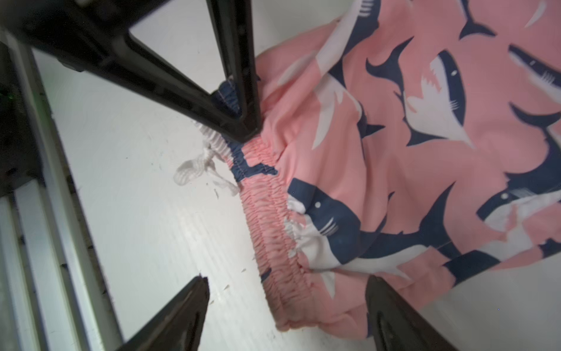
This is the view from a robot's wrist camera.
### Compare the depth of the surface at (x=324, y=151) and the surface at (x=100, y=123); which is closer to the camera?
surface at (x=324, y=151)

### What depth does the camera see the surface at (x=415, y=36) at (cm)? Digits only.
19.9

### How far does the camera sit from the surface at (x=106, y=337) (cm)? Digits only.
16.6

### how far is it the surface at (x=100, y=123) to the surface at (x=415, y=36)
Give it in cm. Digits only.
34.7

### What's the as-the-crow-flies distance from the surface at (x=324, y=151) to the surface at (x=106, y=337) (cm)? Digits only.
22.4

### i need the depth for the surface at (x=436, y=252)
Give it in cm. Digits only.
16.2

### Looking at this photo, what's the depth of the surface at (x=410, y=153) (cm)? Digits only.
18.3

